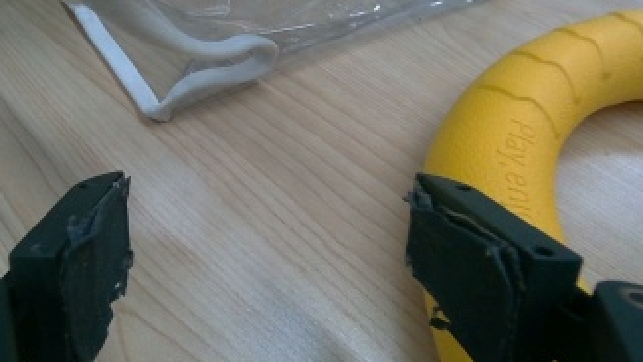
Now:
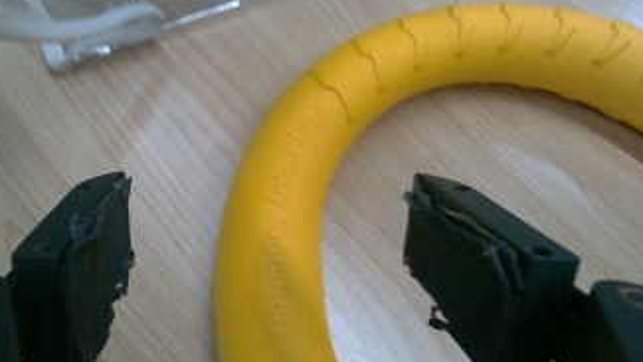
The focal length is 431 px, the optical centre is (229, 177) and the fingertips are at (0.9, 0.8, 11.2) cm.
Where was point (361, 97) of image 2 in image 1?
[560, 108]
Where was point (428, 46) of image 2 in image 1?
[612, 51]
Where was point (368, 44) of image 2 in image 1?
[545, 51]
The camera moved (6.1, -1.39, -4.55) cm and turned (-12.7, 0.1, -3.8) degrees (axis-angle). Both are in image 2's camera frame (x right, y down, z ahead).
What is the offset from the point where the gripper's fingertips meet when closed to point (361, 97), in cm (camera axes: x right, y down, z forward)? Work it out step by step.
Match in image 1: (560, 108)
Lens distortion: small
With the camera's turn undone = (560, 108) rotated by (12.7, -0.1, 3.8) degrees = (585, 29)
Shift in x = 585 − 361 = 224 px
Pixels from centre = 585 − 229 = 356 px
Depth = (focal length × move right − pixels from centre × move ahead) ÷ shift = (431 × 6.1 − 356 × (-4.55)) ÷ 224 = (2629.1 − (-1619.8)) ÷ 224 = 4248.9 ÷ 224 = 19.0 cm
Right of the camera = (x − centre x) × depth ÷ focal length = (361 − 229) × 19.0 ÷ 431 = 5.8 cm
Down from the camera = (y − centre y) × depth ÷ focal length = (97 − 177) × 19.0 ÷ 431 = -3.5 cm
Offset = (right, down, depth) − fingertips = (5.8, -3.5, 19.0) − (0.9, 0.8, 11.2) = (4.9, -4.3, 7.8) cm
Between the fingers? no
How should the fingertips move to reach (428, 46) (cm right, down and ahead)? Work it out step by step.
Match in image 1: (612, 51)
Lens distortion: small
With the camera's turn undone = (612, 51) rotated by (12.7, -0.1, 3.8) degrees = (656, -32)
Shift in x = 656 − 428 = 228 px
Pixels from centre = 656 − 229 = 427 px
Depth = (focal length × move right − pixels from centre × move ahead) ÷ shift = (431 × 6.1 − 427 × (-4.55)) ÷ 228 = (2629.1 − (-1942.85)) ÷ 228 = 4571.95 ÷ 228 = 20.1 cm
Right of the camera = (x − centre x) × depth ÷ focal length = (428 − 229) × 20.1 ÷ 431 = 9.3 cm
Down from the camera = (y − centre y) × depth ÷ focal length = (46 − 177) × 20.1 ÷ 431 = -6.1 cm
Offset = (right, down, depth) − fingertips = (9.3, -6.1, 20.1) − (0.9, 0.8, 11.2) = (8.4, -6.9, 8.9) cm
Between the fingers? no
